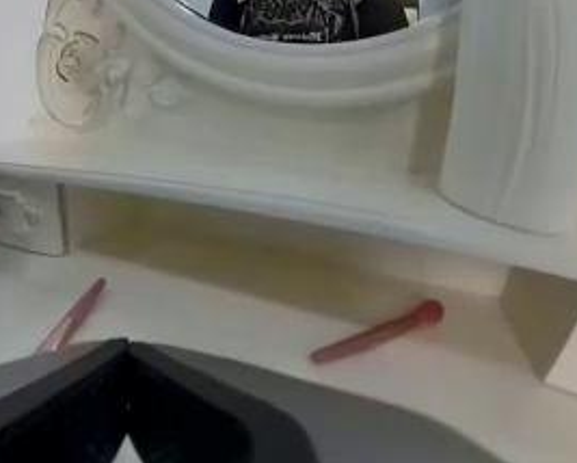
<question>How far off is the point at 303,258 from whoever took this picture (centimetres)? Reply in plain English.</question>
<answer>I'd estimate 32.1 cm.</answer>
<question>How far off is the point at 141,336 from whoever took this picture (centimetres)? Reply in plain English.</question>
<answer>I'd estimate 19.1 cm.</answer>
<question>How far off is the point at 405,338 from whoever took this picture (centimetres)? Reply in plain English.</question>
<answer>I'd estimate 23.6 cm.</answer>
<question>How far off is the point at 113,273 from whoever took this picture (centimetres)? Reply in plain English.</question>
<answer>I'd estimate 24.3 cm.</answer>
